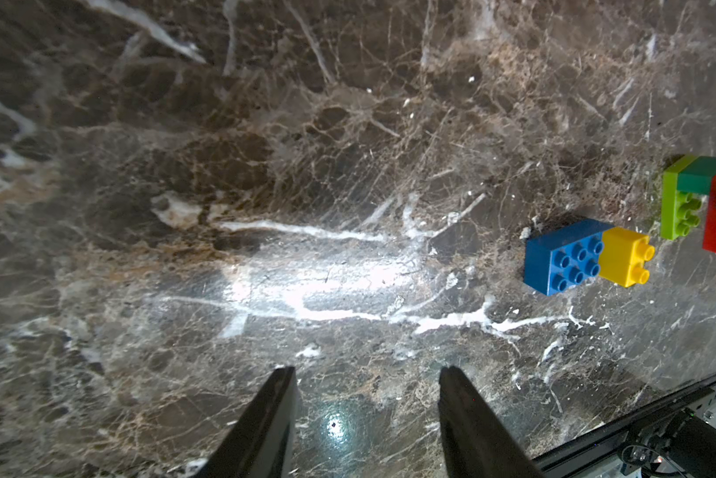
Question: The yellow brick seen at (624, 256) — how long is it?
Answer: 1.4 inches

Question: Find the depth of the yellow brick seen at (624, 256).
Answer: 7.5 inches

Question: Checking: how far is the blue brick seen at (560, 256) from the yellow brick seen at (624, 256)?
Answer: 1.8 inches

